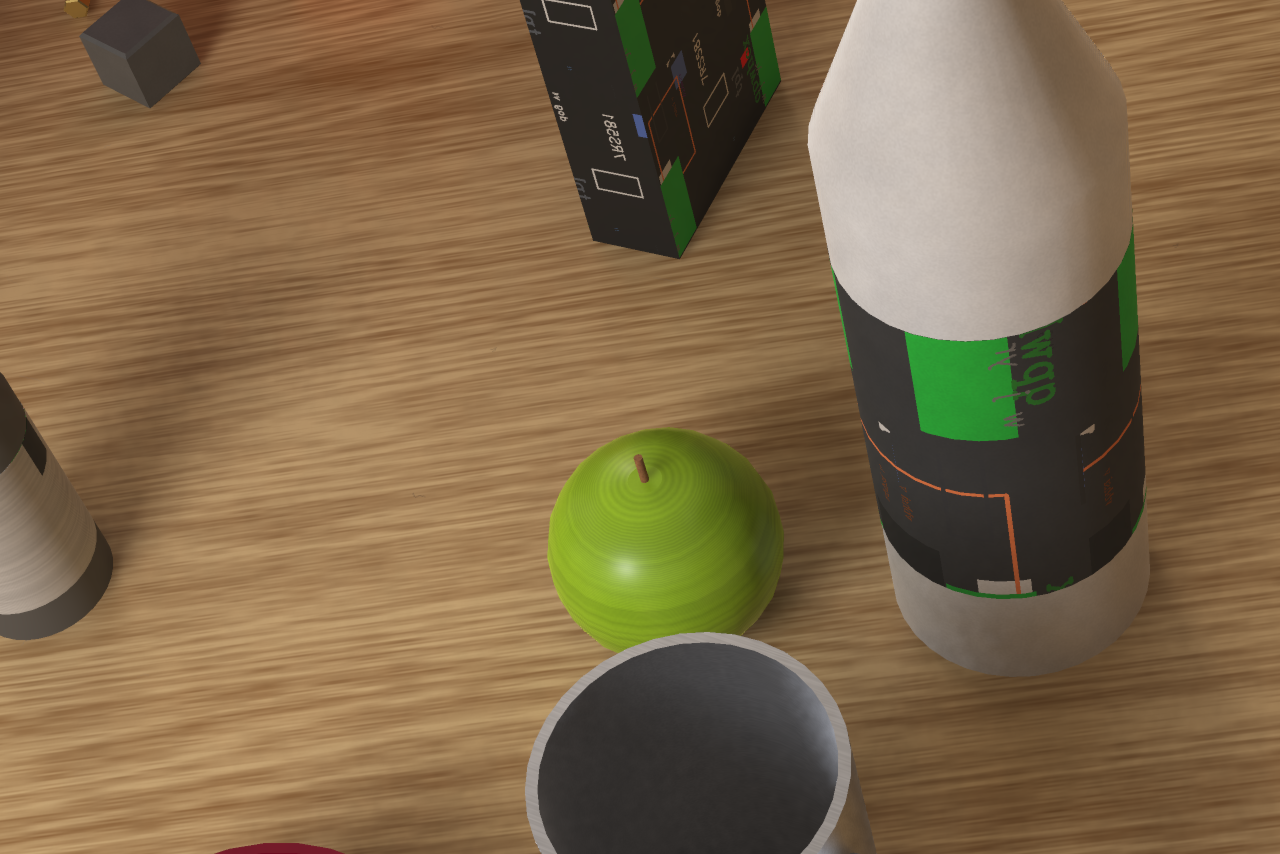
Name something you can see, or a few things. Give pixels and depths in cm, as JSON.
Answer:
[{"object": "cube", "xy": [140, 50], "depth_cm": 90.2}]

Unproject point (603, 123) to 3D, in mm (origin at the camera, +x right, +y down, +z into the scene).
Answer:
(-12, -99, 774)

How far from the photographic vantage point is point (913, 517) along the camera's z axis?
644 mm

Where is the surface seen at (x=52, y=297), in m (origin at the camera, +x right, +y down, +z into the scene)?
(-0.214, -0.047, 0.864)

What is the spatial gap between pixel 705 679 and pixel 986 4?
18.0 cm

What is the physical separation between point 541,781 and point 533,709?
14.9 centimetres

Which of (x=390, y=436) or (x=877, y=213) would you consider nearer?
(x=877, y=213)

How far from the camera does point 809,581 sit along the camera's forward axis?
2.365ft

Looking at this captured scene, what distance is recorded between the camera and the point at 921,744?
678mm

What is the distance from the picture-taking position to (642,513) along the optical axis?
669mm

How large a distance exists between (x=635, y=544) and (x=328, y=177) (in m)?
0.268

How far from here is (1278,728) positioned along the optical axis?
0.659 meters

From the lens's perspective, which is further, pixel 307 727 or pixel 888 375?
pixel 307 727

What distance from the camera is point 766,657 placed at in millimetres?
569

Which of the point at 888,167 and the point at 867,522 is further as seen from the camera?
the point at 867,522

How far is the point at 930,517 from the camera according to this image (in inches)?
25.10

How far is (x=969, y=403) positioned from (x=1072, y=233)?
5.8 cm

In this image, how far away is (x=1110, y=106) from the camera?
1.807 feet
